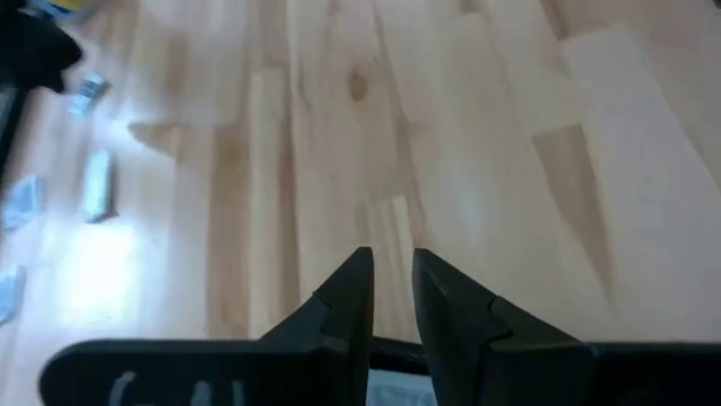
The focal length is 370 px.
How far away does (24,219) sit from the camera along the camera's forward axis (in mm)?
410

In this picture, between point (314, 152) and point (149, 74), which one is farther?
point (149, 74)

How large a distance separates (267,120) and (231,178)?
0.209 feet

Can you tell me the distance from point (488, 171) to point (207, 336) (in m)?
0.244

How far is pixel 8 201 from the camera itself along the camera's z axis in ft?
1.409

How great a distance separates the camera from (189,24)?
437mm

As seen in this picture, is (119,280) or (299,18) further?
(299,18)

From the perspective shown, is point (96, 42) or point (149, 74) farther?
point (96, 42)

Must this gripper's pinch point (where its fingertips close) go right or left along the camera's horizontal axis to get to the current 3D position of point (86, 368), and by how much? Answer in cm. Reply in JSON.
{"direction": "left", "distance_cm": 3.6}

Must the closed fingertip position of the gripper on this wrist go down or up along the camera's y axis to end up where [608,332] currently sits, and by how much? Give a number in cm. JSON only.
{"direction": "down", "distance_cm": 5.0}

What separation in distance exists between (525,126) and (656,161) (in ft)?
0.259

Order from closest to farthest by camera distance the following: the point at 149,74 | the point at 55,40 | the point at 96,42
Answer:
the point at 55,40
the point at 149,74
the point at 96,42

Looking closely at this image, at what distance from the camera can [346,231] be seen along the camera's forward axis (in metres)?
0.274

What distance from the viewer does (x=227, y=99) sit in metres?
0.368

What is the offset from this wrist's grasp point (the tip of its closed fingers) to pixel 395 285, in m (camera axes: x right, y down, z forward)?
(0.012, 0.034, 0.138)

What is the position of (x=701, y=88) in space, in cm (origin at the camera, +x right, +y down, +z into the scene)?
(21.1, -7.4, 22.6)

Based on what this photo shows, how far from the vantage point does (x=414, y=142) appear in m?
0.281

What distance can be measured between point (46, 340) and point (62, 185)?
0.172m

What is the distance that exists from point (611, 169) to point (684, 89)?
70 mm

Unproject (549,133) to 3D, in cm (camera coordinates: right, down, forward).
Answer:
(12.7, -5.0, 24.8)

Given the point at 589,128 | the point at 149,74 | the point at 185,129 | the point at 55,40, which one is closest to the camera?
the point at 589,128

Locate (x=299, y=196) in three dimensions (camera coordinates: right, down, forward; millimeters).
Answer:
(-52, -9, 299)

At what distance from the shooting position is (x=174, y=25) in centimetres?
44.7

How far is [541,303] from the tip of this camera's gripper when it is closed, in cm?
14.7

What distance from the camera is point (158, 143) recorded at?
1.246 ft

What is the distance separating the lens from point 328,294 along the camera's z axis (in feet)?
0.244

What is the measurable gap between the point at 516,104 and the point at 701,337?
173mm
